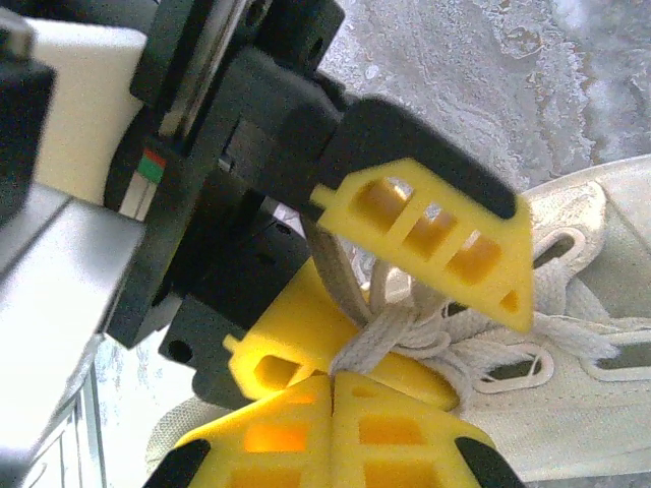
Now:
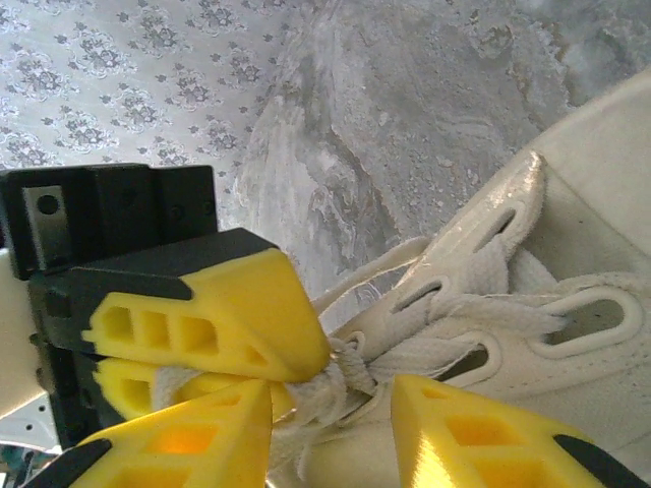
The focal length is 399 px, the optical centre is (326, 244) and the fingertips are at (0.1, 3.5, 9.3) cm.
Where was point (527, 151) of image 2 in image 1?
[584, 180]
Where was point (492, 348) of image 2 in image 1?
[547, 361]
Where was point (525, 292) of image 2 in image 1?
[581, 317]
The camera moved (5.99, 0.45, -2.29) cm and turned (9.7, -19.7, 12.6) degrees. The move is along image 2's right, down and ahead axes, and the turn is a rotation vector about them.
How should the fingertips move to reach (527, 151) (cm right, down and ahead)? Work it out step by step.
Match in image 1: (584, 180)
Lens distortion: small
Without the rotation = (584, 180) rotated by (-9.7, 19.7, -12.6) degrees = (809, 147)
Shift in x = 809 - 527 = 282 px
Pixels from centre = 809 - 326 = 483 px
Depth = (focal length * move right - pixels from centre * move ahead) / shift = (399 * 5.99 - 483 * (-2.29)) / 282 = (2390.01 - (-1106.07)) / 282 = 3496.08 / 282 = 12.4 cm
Right of the camera = (x - centre x) * depth / focal length = (527 - 326) * 12.4 / 399 = 6.2 cm
Down from the camera = (y - centre y) * depth / focal length = (151 - 244) * 12.4 / 399 = -2.9 cm
Offset = (right, down, depth) - fingertips = (6.2, -2.9, 12.4) - (0.1, 3.5, 9.3) = (6.1, -6.4, 3.1) cm
Between the fingers? no
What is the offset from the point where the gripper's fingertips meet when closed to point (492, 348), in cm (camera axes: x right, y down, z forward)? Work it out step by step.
Match in image 1: (547, 361)
Lens distortion: small
Without the rotation = (547, 361) rotated by (-9.7, 19.7, -12.6) degrees = (851, 402)
Shift in x = 851 - 492 = 359 px
Pixels from centre = 851 - 326 = 525 px
Depth = (focal length * move right - pixels from centre * move ahead) / shift = (399 * 5.99 - 525 * (-2.29)) / 359 = (2390.01 - (-1202.25)) / 359 = 3592.26 / 359 = 10.0 cm
Right of the camera = (x - centre x) * depth / focal length = (492 - 326) * 10.0 / 399 = 4.2 cm
Down from the camera = (y - centre y) * depth / focal length = (348 - 244) * 10.0 / 399 = 2.6 cm
Offset = (right, down, depth) - fingertips = (4.2, 2.6, 10.0) - (0.1, 3.5, 9.3) = (4.1, -0.9, 0.7) cm
Between the fingers? maybe
